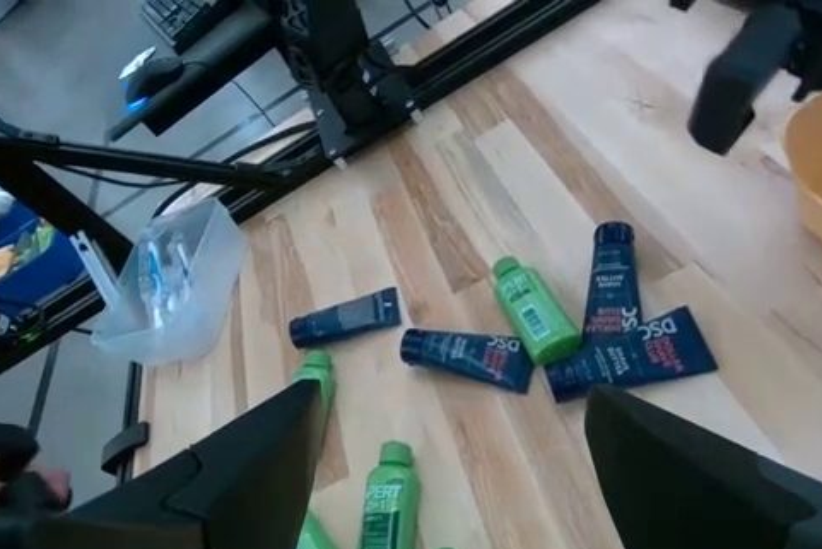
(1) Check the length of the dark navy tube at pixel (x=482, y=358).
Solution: 4.1 inches
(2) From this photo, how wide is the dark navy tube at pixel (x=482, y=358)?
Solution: 1.3 inches
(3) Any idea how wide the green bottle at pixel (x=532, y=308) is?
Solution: 1.4 inches
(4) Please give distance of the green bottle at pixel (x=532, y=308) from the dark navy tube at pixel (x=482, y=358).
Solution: 2.0 inches
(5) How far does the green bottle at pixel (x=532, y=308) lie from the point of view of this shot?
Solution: 16.1 inches
